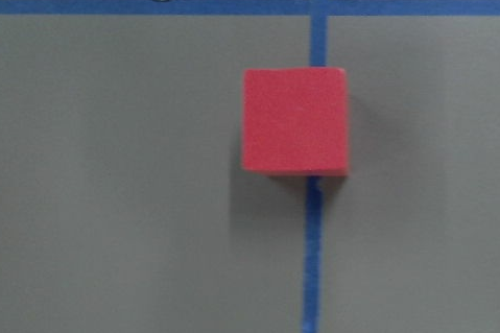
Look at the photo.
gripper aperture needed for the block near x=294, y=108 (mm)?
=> 50mm
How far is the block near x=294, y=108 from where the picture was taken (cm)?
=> 23.3cm
